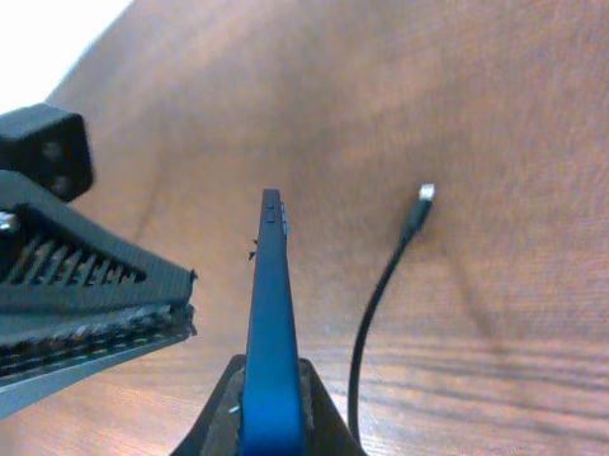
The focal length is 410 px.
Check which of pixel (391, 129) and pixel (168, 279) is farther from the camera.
Pixel (391, 129).
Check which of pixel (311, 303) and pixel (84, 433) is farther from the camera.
Pixel (84, 433).
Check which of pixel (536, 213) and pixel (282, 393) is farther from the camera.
Pixel (536, 213).
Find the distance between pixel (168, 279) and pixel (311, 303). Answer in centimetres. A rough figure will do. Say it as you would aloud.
Fourteen centimetres.
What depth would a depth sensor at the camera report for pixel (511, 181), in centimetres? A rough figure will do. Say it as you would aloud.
Nineteen centimetres.
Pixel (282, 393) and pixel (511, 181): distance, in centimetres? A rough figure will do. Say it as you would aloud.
Sixteen centimetres.
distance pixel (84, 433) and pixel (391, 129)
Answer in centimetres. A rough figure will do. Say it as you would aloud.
Forty-seven centimetres.
